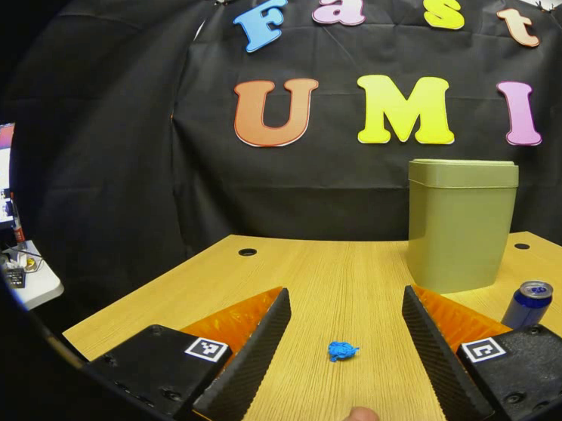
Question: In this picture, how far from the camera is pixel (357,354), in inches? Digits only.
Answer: 10.1

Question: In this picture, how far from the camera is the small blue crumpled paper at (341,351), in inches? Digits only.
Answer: 9.9

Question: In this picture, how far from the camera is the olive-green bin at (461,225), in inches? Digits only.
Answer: 12.1

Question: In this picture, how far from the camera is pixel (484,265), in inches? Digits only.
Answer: 12.1

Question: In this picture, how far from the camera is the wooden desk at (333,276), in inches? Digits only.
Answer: 19.3

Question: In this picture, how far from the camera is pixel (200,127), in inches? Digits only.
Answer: 32.3

